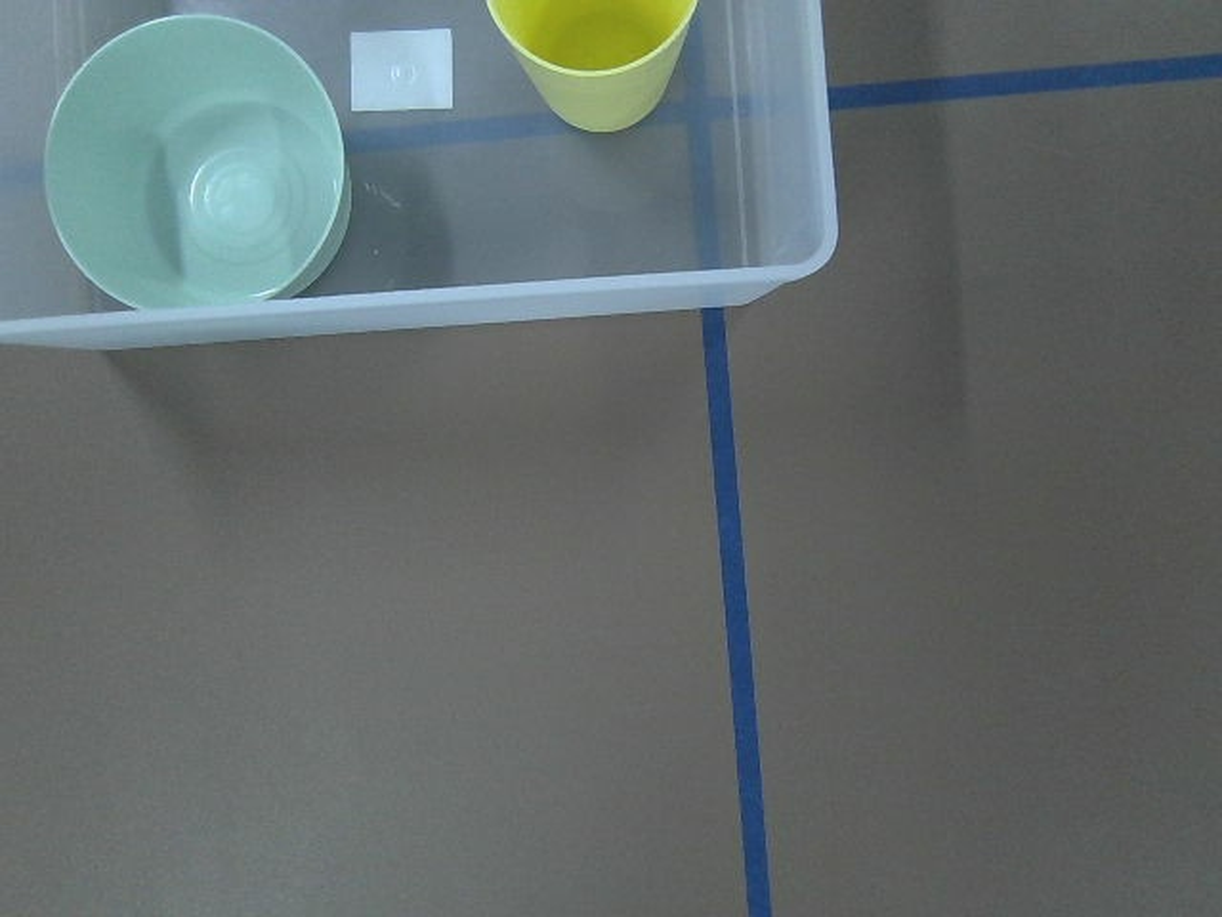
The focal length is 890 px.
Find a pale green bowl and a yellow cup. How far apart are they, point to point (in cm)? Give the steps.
Pale green bowl: at (191, 165), depth ≈ 38.6 cm
Yellow cup: at (590, 56), depth ≈ 38.4 cm
Difference in the image plane ≈ 18.0 cm
Depth difference = 38.6 − 38.4 = 0.2 cm
Straight-line distance = √(difference in the image plane² + depth difference²) = √(18.0² + 0.2²) = 18.0 cm
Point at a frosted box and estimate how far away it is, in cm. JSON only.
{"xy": [766, 285], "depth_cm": 30.4}
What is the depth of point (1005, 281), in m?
0.379
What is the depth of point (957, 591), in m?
0.380
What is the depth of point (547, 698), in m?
0.385
